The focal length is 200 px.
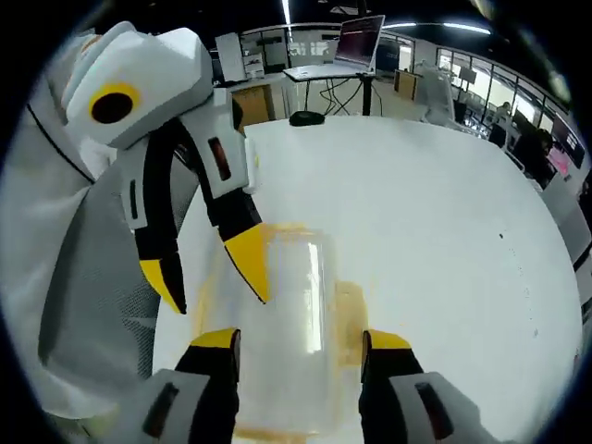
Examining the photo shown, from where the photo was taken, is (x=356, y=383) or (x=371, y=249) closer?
(x=356, y=383)

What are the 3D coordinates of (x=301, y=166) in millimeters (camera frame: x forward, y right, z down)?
(356, 8, -130)

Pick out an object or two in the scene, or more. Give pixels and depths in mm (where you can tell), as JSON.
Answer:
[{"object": "container", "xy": [287, 324], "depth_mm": 194}, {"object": "black mouse", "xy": [305, 118], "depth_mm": 476}, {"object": "latch", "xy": [350, 310], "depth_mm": 196}, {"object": "laptop", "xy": [359, 42]}]

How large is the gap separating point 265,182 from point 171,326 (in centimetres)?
27.8

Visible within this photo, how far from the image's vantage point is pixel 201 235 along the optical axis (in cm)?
28.1

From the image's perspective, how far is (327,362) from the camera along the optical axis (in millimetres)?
166

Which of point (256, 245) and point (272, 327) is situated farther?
point (272, 327)

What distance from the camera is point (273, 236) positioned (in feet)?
0.872

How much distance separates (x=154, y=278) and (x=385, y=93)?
15.272ft

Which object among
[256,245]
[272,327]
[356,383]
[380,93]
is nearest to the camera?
[256,245]

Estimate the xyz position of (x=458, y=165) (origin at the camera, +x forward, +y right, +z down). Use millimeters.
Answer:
(344, 409, -178)

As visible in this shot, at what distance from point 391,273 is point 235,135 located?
0.218 meters

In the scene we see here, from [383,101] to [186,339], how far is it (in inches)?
156.89

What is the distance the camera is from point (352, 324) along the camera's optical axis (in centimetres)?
18.7

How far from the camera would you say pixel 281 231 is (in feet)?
0.880

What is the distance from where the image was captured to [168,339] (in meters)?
0.185

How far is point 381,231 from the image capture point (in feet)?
0.829

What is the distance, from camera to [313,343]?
0.589 feet
